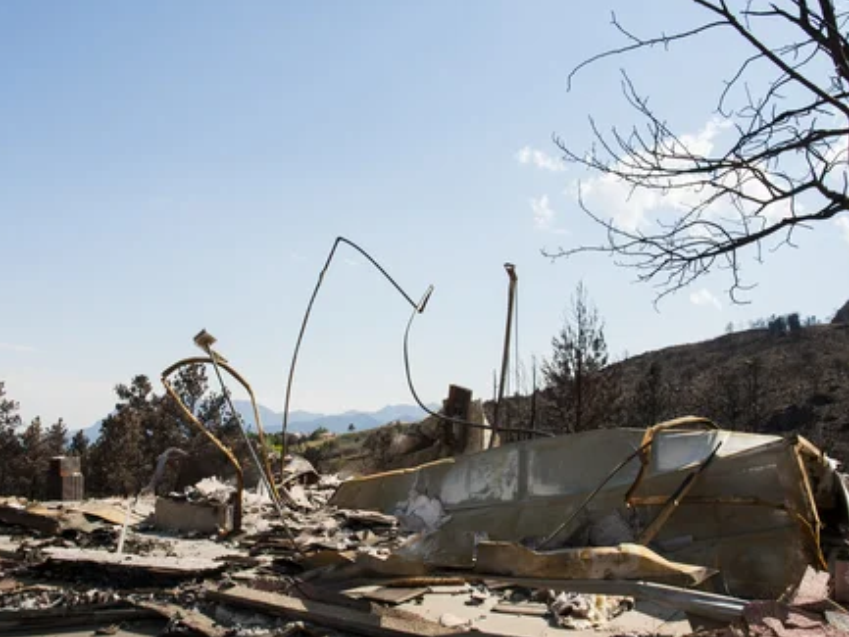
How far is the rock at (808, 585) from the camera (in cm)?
499.6
